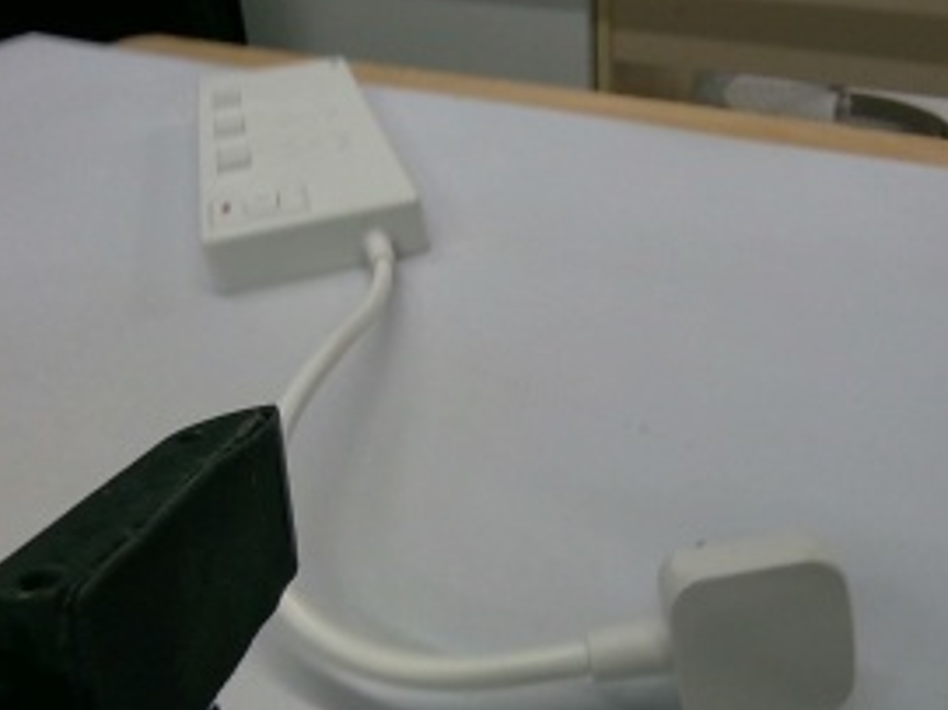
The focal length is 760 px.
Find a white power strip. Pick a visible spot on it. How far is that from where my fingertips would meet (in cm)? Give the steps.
Where the fingertips would meet: pixel (639, 425), depth ~ 11.2 cm
White power strip: pixel (306, 180), depth ~ 32.4 cm
Forward = object depth - fingertip depth = 32.4 - 11.2 = 21.2 cm
Right of the fingertips ~ -12.6 cm
Down from the fingertips ~ -9.2 cm
Distance = sqrt(forward**2 + right**2 + down**2) = sqrt(21.2**2 + (-12.6)**2 + (-9.2)**2) = 26.3 cm
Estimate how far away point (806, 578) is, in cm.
14.7
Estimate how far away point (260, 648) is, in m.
0.178
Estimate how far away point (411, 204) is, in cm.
30.9
